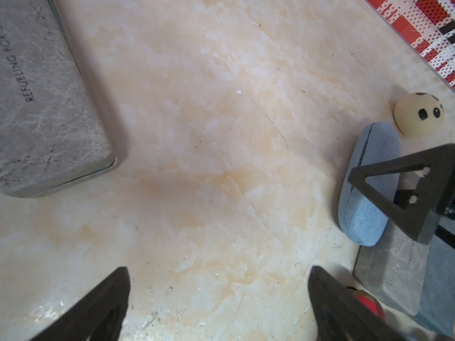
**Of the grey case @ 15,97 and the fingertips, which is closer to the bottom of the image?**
the fingertips

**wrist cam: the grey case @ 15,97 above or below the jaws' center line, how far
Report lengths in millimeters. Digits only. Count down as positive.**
-71

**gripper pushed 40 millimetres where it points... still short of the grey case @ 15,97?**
yes

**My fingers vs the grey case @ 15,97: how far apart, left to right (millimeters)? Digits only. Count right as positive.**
-127

